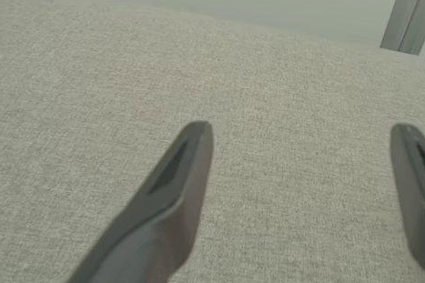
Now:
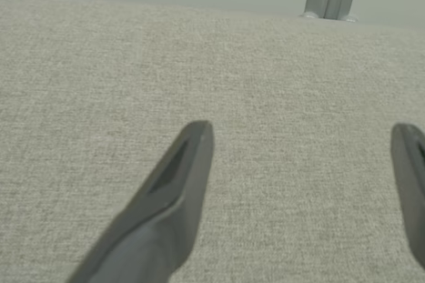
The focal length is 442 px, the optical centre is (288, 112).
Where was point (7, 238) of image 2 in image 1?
hidden
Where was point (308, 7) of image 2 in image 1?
[383, 43]
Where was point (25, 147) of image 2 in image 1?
[201, 109]
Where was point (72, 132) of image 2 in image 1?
[229, 104]
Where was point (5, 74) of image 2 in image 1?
[178, 61]
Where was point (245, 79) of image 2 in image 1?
[346, 86]
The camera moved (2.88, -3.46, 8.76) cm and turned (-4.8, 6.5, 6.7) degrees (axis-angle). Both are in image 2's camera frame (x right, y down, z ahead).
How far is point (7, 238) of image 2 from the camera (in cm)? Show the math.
Same point in image 1: hidden, so can't triangulate
Estimated depth: about 16.8 cm
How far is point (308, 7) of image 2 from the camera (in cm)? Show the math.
Same point in image 1: (383, 43)
Lens distortion: small
Corrected for the turn = (383, 43) rotated by (4.8, -6.5, -6.7) degrees = (322, -2)
Parallax in x = 322 - 308 = 14 px
Pixels from centre = 322 - 288 = 34 px
Depth = (focal length * move right - pixels from centre * move ahead) / parallax = (442 * 2.88 - 34 * 8.76) / 14 = (1272.96 - 297.84) / 14 = 975.12 / 14 = 69.7 cm
